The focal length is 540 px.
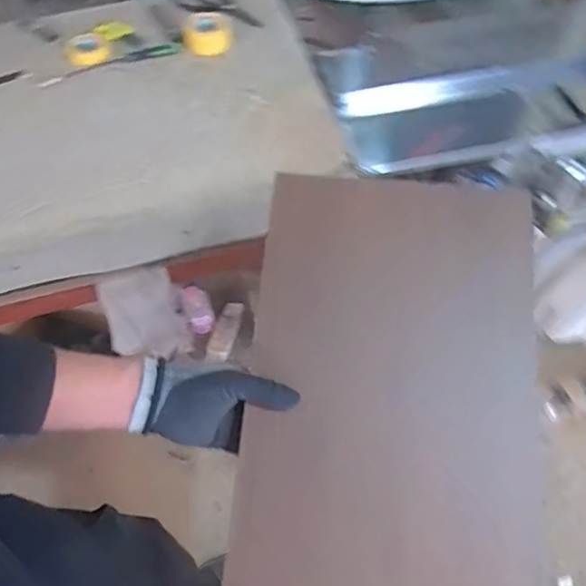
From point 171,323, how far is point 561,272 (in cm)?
83.6

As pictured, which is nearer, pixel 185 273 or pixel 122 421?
pixel 122 421

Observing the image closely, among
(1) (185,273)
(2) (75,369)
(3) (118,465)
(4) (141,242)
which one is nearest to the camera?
(2) (75,369)

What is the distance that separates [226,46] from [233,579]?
2.514 ft

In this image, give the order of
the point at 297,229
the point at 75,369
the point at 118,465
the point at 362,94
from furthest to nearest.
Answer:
the point at 118,465, the point at 362,94, the point at 297,229, the point at 75,369

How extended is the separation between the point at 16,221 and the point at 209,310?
22.60 inches

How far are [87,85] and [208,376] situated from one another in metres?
0.582

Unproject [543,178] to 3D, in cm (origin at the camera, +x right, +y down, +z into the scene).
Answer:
(37.8, -17.4, 82.2)

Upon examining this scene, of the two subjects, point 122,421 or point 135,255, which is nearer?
point 122,421

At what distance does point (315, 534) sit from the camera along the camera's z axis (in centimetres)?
51.2

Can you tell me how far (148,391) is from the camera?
1.585 ft

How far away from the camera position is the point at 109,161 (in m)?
0.793

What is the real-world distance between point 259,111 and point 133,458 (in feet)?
3.536

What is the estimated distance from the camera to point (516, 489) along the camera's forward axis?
49.7 cm

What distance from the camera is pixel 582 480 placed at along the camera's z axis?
4.820 feet

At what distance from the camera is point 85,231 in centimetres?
70.0

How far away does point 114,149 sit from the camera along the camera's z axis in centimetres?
78.8

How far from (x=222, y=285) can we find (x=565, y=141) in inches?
29.58

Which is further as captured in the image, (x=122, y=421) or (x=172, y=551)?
(x=172, y=551)

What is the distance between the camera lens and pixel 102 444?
4.719ft

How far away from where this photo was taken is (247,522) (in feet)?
1.697

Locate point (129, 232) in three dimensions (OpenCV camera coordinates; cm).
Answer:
(-22.1, -8.1, 72.0)

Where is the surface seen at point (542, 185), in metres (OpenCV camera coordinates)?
(0.381, -0.165, 0.835)
